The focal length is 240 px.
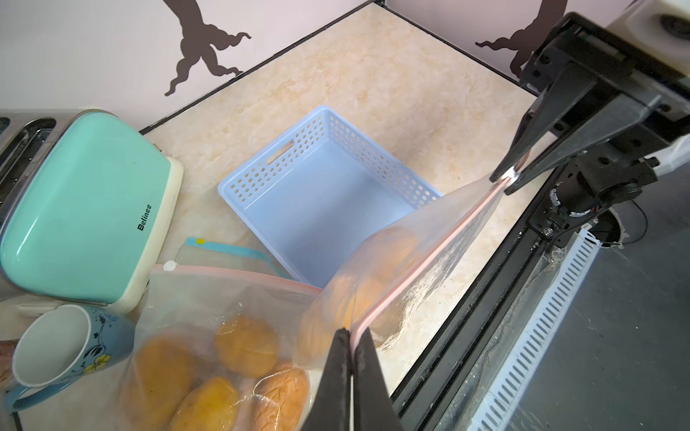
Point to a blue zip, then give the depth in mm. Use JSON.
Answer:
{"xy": [224, 248], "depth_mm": 435}

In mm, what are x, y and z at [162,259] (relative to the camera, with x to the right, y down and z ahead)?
(-330, 88, 427)

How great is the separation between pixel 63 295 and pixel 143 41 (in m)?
0.464

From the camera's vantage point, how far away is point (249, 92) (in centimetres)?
60.9

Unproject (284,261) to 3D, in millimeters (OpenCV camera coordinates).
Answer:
(-93, 75, 353)

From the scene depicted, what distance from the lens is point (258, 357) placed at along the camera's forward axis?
0.970ft

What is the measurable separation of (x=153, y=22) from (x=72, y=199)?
389 millimetres

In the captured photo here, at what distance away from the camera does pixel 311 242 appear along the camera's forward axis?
1.452 ft

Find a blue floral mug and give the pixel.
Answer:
(52, 347)

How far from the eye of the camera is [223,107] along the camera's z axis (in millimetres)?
586

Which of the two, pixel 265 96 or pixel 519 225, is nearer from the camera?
pixel 519 225

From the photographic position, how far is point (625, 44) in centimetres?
15.2

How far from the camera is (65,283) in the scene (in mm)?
295

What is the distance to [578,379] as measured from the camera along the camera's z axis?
1.182 feet

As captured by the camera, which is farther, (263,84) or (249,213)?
(263,84)

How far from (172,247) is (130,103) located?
1.105 feet

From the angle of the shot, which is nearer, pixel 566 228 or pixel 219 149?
pixel 566 228

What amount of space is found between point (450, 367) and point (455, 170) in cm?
34.9

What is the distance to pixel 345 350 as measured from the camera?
80mm
